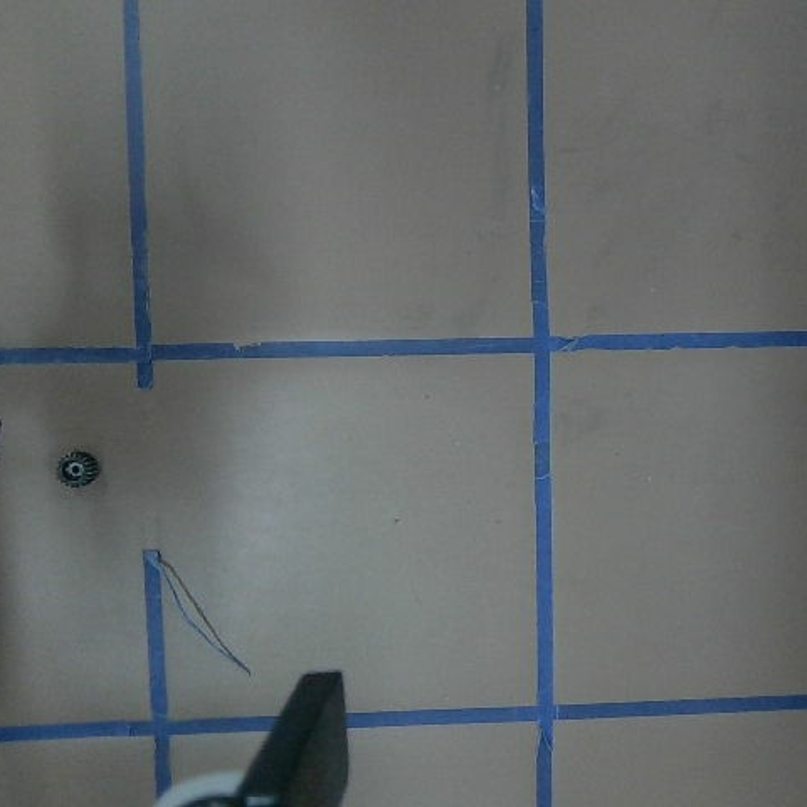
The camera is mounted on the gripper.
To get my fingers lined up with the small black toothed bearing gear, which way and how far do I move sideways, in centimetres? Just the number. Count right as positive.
-28.7
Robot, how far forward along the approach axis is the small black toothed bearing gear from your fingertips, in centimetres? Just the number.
32.1
